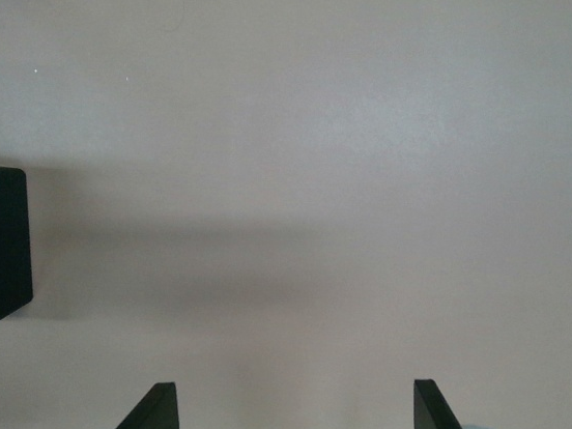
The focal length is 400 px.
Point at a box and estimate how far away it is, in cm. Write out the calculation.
Position in the image: (4, 246)
Edges: (10, 168), (10, 313)
Span in the image = 313 - 168 = 145 px
Actual span ≈ 22.3 cm
Distance from the camera = focal length × actual span / span in the image = 400 × 22.3 / 145 = 61.5 cm
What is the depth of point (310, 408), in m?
0.702
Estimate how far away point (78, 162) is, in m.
0.634
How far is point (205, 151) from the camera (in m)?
0.626
